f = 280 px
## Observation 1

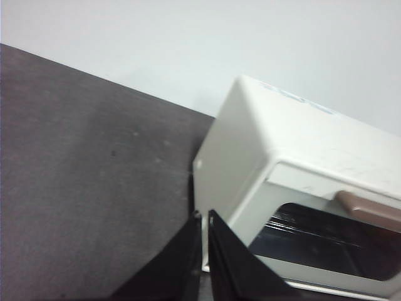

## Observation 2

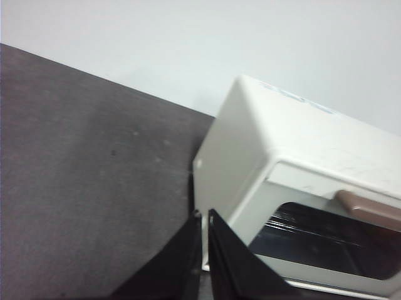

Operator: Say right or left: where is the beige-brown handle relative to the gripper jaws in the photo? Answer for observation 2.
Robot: Right.
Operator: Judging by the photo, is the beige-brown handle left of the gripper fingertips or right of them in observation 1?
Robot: Right.
